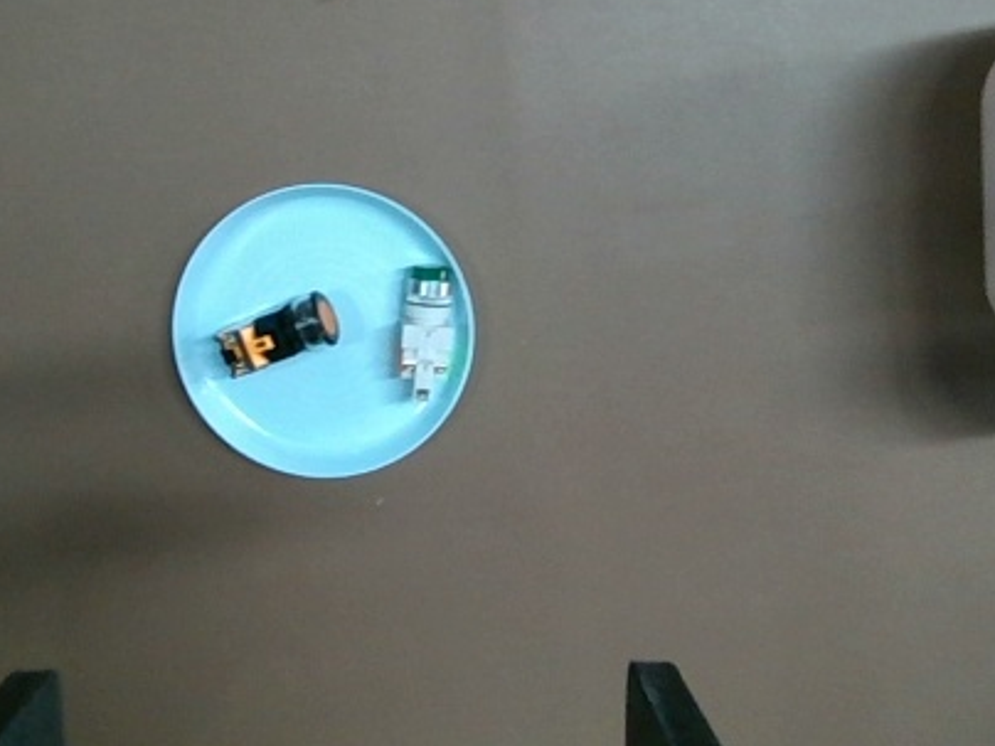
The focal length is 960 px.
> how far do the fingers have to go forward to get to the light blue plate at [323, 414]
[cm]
Approximately 44 cm.
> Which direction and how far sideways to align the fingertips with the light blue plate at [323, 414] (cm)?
5 cm to the left to line up with the light blue plate at [323, 414].
